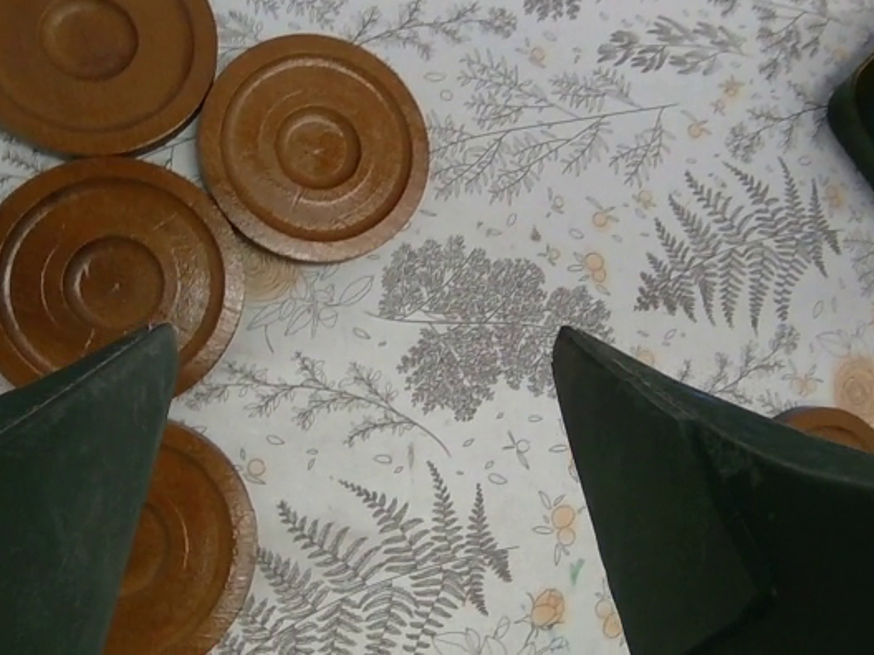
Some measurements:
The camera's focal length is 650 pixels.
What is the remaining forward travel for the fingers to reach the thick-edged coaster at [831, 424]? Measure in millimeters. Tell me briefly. About 83 mm along the axis.
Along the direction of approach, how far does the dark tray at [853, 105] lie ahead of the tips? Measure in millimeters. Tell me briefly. 238 mm along the approach axis.
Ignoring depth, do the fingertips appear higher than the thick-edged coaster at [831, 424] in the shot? Yes.
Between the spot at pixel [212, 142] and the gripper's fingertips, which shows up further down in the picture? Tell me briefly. In the picture, the gripper's fingertips appear further down.
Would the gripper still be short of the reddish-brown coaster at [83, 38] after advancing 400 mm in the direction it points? No
